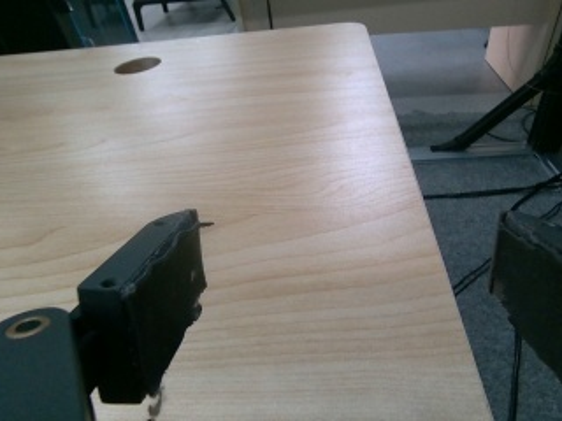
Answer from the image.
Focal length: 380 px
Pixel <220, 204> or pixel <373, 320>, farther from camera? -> Out of pixel <220, 204> and pixel <373, 320>, the one further from the camera is pixel <220, 204>.
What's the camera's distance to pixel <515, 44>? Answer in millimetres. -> Seen from the camera, pixel <515, 44> lies at a depth of 1565 mm.
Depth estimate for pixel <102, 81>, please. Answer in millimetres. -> The range from the camera to pixel <102, 81> is 396 mm.
